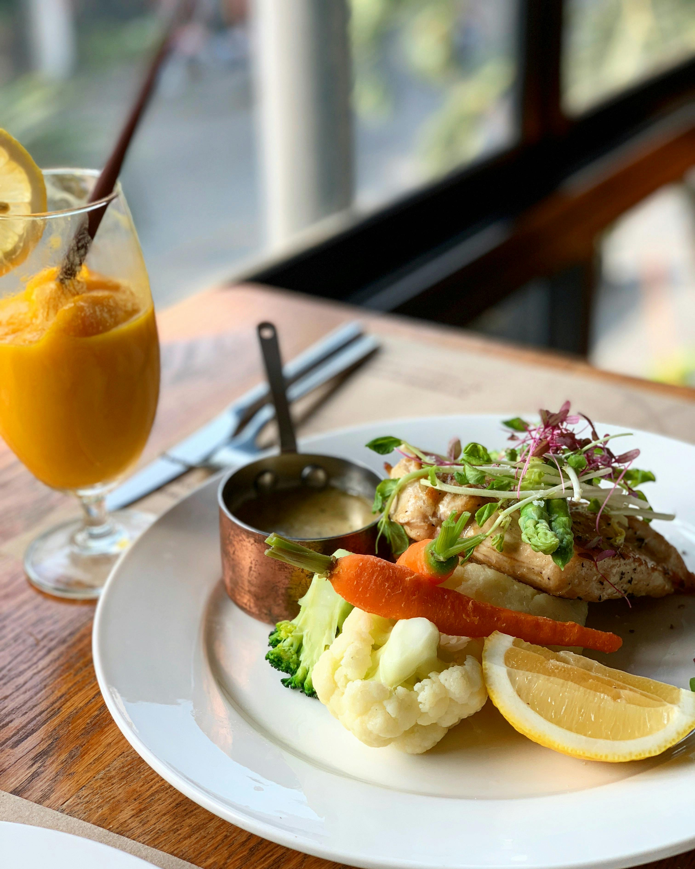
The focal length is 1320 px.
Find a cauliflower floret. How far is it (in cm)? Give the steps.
Position in the image: (398, 682)
Opposite edges: (316, 663), (483, 701)
Apparent size = sqrt((483 - 316)^2 + (701 - 663)^2) = 171 px
True size ≈ 5.6 cm
Depth = focal length * true size / apparent size = 1320 * 5.6 / 171 = 43.2 cm
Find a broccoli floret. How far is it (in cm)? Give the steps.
Position in the image: (308, 634)
Opposite edges: (283, 684), (331, 585)
Apparent size = sqrt((331 - 283)^2 + (684 - 585)^2) = 110 px
True size ≈ 3.9 cm
Depth = focal length * true size / apparent size = 1320 * 3.9 / 110 = 46.8 cm
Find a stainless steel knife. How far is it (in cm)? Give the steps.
Position in the image: (229, 420)
Opposite edges: (109, 508), (372, 336)
Apparent size = sqrt((372 - 109)^2 + (508 - 336)^2) = 314 px
True size ≈ 15.1 cm
Depth = focal length * true size / apparent size = 1320 * 15.1 / 314 = 63.5 cm
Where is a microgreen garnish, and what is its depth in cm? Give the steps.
Position in the image: (531, 482)
Opposite edges: (380, 485), (653, 480)
Apparent size = sqrt((653 - 380)^2 + (485 - 480)^2) = 273 px
True size ≈ 10.3 cm
Depth = focal length * true size / apparent size = 1320 * 10.3 / 273 = 49.8 cm
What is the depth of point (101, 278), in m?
0.52
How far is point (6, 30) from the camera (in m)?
0.85
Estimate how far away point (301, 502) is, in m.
0.54
